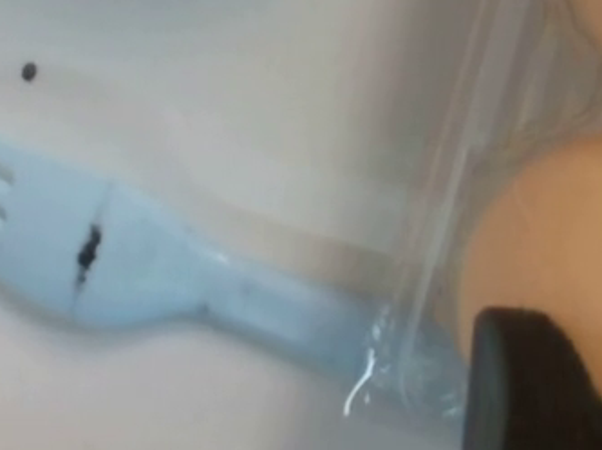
Prompt: How far does the camera sit from the spot at column 250, row 367?
Options: 0.09 meters | 0.20 meters | 0.41 meters | 0.04 meters
Response: 0.20 meters

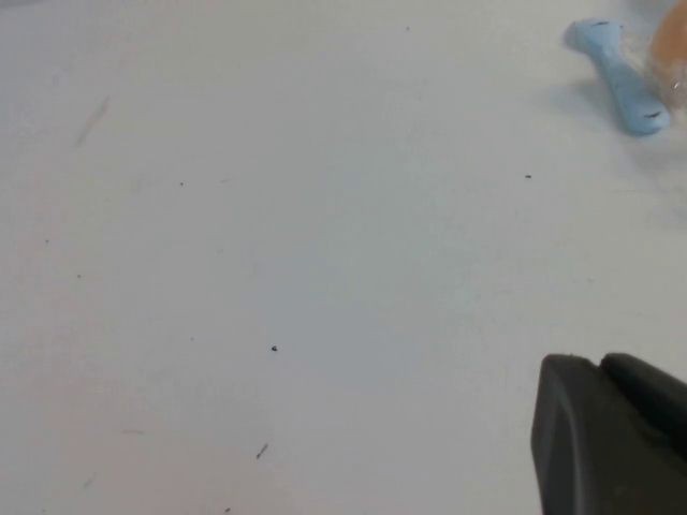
Prompt: How far does the camera sit from the blue fork located at column 623, row 75?
Options: 0.42 meters | 0.21 meters
Response: 0.42 meters

